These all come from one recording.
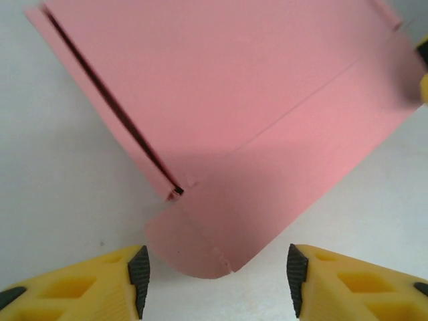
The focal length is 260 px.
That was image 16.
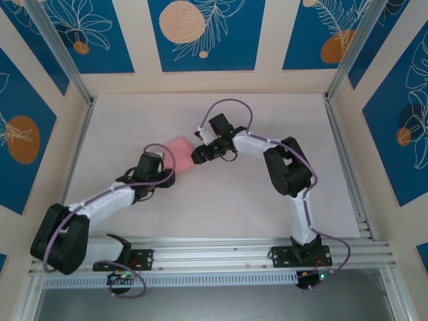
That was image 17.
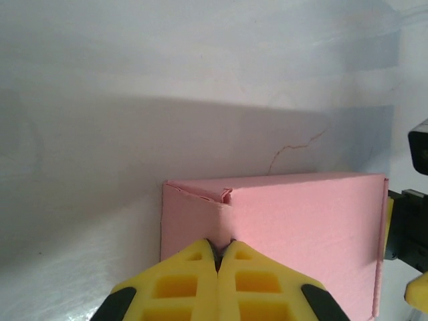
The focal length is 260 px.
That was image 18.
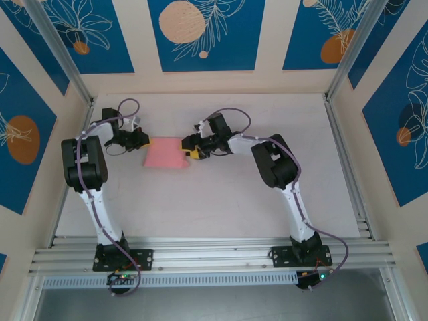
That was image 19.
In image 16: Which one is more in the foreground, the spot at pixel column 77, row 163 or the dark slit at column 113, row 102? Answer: The dark slit at column 113, row 102.
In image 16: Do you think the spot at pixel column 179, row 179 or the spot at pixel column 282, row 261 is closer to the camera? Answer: The spot at pixel column 179, row 179.
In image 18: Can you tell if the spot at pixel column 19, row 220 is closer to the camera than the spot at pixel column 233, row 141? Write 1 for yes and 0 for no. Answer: 1
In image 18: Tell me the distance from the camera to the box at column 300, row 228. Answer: 121 mm.
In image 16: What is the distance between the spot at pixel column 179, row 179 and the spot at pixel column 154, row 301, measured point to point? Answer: 71 mm.
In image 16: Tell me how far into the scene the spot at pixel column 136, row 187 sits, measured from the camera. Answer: 143 mm.
